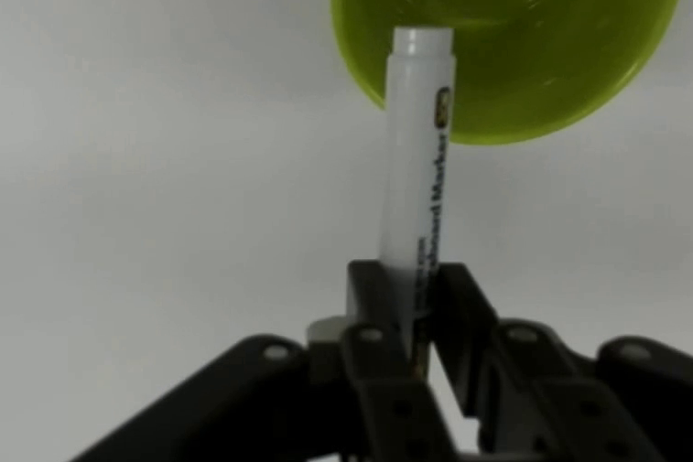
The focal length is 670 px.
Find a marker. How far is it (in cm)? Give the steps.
Position in the image: (419, 73)
Opposite edges: (386, 198), (442, 202)
Apparent size = √((442 − 386)² + (202 − 198)²) = 56 px
Real size ≈ 1.3 cm
Depth = focal length × real size / apparent size = 670 × 1.3 / 56 = 15.6 cm
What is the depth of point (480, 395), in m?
0.134
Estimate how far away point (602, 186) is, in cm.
30.4
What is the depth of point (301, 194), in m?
0.336
